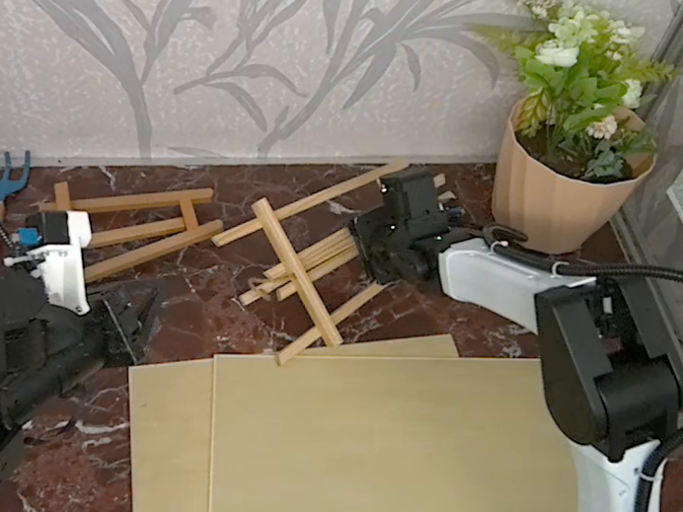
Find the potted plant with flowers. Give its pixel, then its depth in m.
(575, 147), 1.054 m
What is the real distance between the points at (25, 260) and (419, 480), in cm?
58.0
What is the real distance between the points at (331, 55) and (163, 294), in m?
0.582
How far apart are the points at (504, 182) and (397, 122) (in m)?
0.231
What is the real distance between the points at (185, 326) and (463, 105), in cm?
59.0
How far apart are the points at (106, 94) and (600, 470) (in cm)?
86.2
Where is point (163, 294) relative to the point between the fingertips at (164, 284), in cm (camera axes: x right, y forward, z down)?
0.0, -1.3, 0.8
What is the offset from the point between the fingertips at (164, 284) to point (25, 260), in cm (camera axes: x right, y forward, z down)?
-10.6, -9.7, -2.7
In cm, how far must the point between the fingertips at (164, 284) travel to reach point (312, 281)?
33.6
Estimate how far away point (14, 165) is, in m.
1.234
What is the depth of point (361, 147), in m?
1.264
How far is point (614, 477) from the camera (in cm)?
58.7
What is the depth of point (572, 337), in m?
0.575
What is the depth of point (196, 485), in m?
0.877
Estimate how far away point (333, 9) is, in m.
1.052
